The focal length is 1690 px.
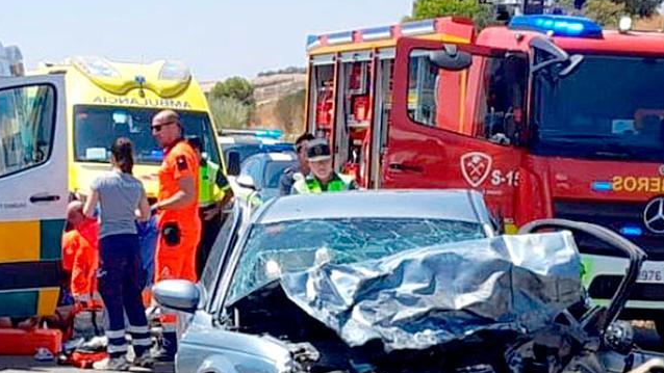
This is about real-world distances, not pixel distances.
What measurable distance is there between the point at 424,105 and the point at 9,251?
12.3 feet

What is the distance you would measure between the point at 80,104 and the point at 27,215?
18.0 feet

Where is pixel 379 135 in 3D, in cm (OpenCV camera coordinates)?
(43, -47, 1548)

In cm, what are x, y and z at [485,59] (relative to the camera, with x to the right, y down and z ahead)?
(130, -107, 1434)

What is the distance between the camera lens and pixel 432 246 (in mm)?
8236

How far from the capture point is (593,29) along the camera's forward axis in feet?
47.4

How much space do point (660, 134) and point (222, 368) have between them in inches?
285

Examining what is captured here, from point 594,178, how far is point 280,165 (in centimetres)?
839

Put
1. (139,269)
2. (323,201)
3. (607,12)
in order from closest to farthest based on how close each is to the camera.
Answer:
(323,201) → (139,269) → (607,12)

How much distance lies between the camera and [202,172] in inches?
663

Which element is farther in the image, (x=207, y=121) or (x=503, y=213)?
(x=207, y=121)

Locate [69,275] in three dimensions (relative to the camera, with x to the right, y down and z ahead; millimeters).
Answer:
(-2391, 815, 15447)

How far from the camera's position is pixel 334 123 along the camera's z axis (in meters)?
17.5

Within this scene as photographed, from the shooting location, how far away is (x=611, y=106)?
14.2 metres

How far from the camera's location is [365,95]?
16.6 metres

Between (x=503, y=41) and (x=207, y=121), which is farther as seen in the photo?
(x=207, y=121)

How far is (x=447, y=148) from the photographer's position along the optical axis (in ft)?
47.0

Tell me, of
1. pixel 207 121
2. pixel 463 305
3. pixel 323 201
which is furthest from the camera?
pixel 207 121

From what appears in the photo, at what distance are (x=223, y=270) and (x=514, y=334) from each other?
201 cm

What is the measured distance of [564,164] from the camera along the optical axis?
14.0m

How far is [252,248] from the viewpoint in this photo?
8944 mm

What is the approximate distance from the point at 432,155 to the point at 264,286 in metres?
6.60

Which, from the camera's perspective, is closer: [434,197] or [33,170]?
[434,197]
